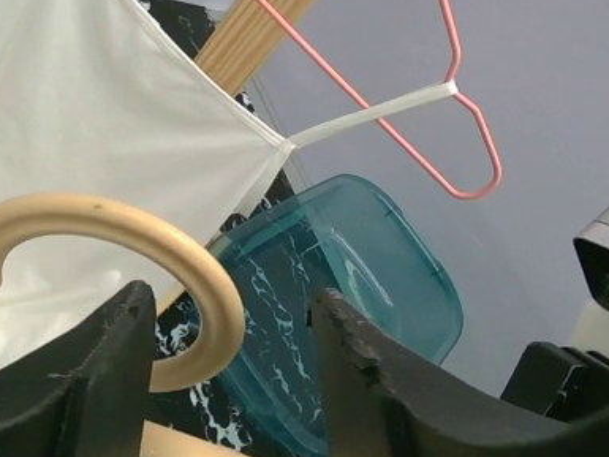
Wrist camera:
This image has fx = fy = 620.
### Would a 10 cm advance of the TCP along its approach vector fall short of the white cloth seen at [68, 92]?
yes

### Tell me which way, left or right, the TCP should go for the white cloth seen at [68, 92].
left

